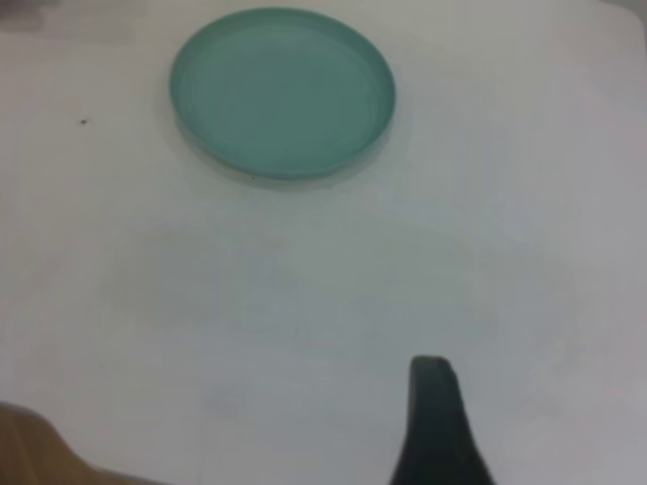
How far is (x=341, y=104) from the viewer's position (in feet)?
1.881

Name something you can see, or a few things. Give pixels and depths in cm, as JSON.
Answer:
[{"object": "green plate", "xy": [283, 92], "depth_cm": 57.5}]

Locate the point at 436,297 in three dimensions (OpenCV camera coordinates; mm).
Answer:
(93, 39, 482)

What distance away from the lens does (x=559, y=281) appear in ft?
1.639

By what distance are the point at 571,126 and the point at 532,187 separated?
0.091m

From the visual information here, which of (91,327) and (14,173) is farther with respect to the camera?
(14,173)

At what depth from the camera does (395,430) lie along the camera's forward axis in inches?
16.77

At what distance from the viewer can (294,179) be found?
1.729 feet

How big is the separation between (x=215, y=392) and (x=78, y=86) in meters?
0.317

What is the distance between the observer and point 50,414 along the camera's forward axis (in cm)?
41.2

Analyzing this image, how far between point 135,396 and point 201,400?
0.146 ft

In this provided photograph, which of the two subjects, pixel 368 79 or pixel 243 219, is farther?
pixel 368 79

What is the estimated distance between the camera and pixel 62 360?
43.2 centimetres

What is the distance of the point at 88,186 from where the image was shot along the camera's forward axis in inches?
20.01

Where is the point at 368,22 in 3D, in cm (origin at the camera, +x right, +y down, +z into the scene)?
(5.2, -23.4, 64.1)

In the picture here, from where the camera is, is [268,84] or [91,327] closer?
[91,327]

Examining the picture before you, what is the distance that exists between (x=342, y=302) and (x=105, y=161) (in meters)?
0.235

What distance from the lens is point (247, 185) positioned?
1.713ft
